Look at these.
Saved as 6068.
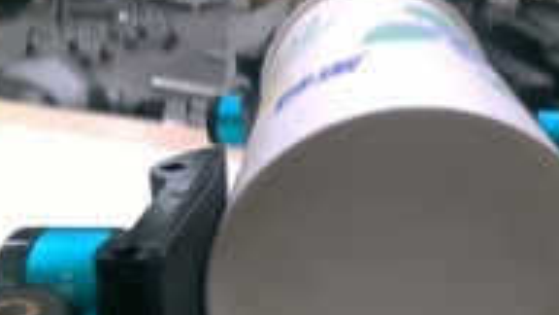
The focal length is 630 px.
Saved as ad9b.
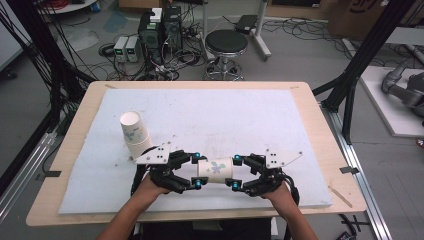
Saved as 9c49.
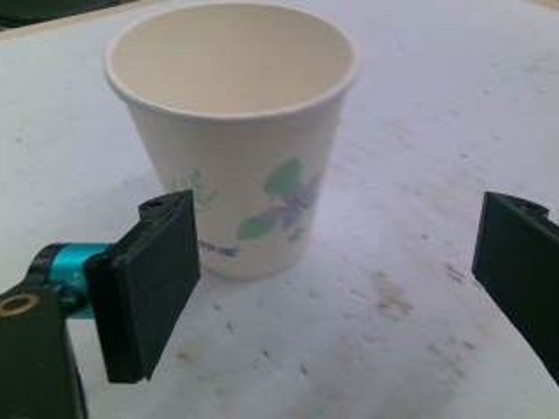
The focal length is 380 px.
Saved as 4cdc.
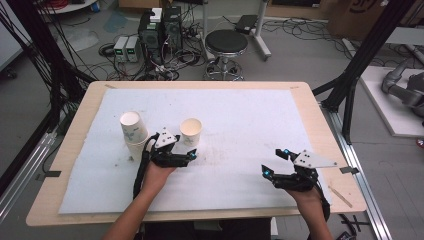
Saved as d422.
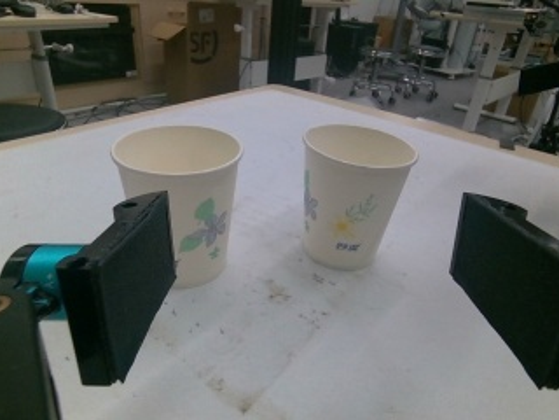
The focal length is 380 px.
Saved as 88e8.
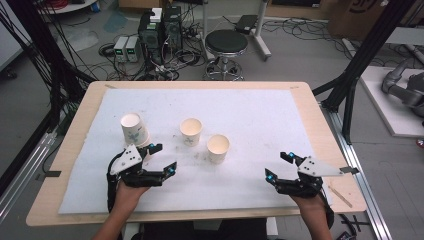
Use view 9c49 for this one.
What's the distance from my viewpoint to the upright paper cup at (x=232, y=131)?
88 mm
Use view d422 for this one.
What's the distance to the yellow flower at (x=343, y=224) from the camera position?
234 mm
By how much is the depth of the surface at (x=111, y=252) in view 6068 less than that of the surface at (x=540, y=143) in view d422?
1523 mm
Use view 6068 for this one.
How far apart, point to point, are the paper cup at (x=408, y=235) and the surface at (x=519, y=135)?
19 mm
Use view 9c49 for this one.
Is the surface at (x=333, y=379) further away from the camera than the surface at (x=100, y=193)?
Nope
